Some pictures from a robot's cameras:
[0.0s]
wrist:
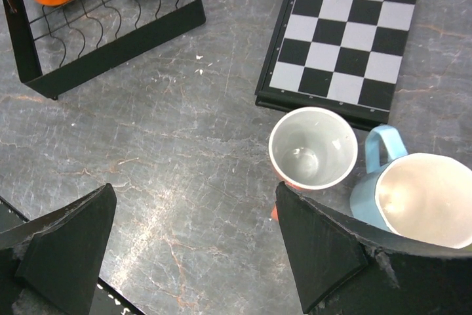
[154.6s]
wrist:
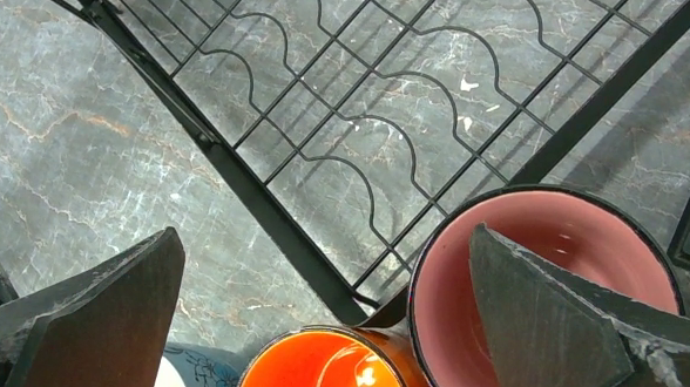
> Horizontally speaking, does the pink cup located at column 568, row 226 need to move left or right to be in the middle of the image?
left
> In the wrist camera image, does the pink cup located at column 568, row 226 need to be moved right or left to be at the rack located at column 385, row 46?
left
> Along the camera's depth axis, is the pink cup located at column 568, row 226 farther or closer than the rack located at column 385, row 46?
closer
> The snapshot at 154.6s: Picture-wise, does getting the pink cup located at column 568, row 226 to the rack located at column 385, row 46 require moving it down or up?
up
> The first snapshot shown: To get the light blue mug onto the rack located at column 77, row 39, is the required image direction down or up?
up
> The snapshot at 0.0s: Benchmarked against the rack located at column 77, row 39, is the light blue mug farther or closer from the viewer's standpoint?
closer
